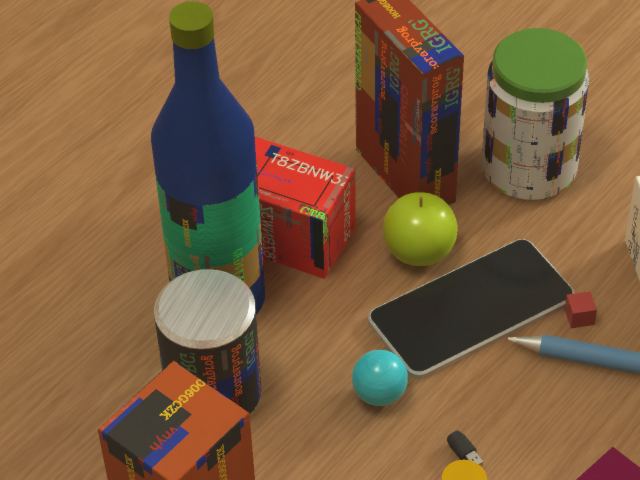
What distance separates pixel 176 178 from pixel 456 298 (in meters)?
0.268

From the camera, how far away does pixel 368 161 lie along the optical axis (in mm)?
1529

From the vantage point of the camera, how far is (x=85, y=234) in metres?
1.485

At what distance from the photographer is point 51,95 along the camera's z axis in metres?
1.595

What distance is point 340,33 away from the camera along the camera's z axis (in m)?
1.642

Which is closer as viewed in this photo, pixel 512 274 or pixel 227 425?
pixel 227 425

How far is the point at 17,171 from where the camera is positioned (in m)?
1.534

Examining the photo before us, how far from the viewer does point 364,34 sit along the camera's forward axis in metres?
1.425

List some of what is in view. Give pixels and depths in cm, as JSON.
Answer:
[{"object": "cube", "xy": [580, 309], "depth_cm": 139.8}, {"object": "phone", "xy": [470, 308], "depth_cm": 141.5}]

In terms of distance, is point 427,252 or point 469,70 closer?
point 427,252

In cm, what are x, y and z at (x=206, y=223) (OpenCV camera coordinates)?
(-8.4, -1.2, 131.7)

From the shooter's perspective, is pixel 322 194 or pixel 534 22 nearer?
pixel 322 194

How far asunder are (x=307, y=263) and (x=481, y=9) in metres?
0.358

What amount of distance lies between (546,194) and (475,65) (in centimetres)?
17.6

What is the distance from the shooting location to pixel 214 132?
4.146ft

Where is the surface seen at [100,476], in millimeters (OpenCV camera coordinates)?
(-164, 177, 1327)

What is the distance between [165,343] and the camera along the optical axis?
128.7 cm

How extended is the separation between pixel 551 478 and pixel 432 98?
0.307 metres
